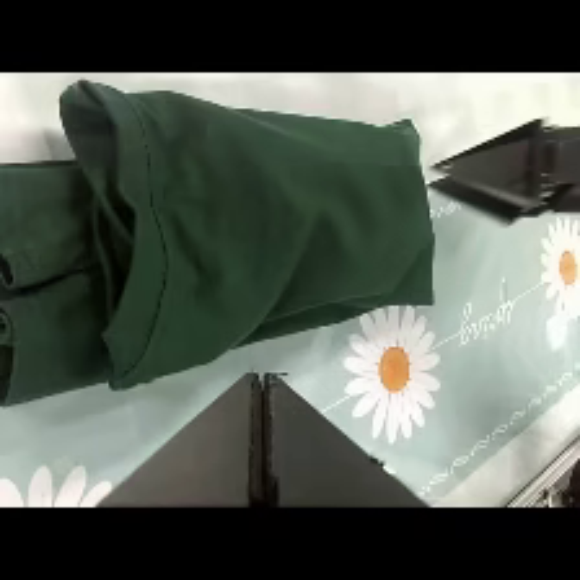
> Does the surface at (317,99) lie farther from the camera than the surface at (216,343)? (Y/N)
Y
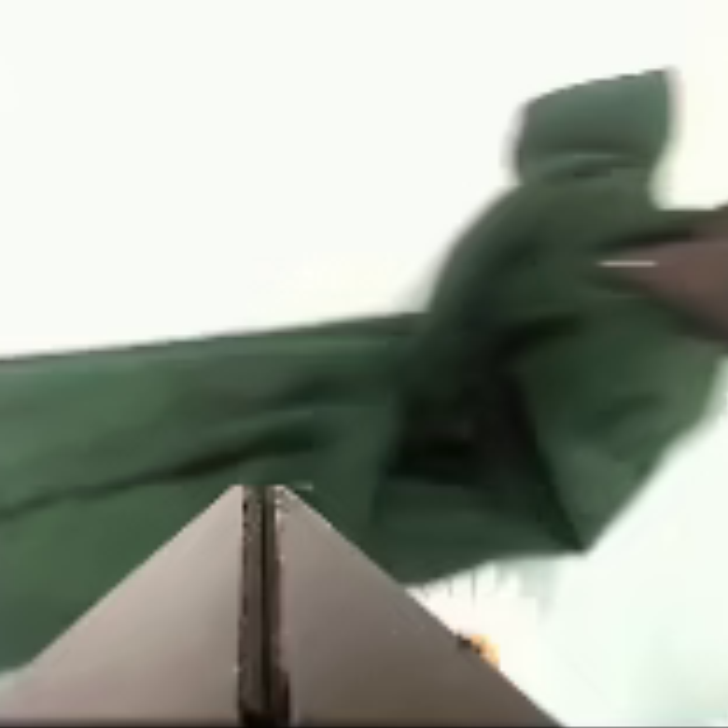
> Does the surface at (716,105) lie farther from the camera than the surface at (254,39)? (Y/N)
Y
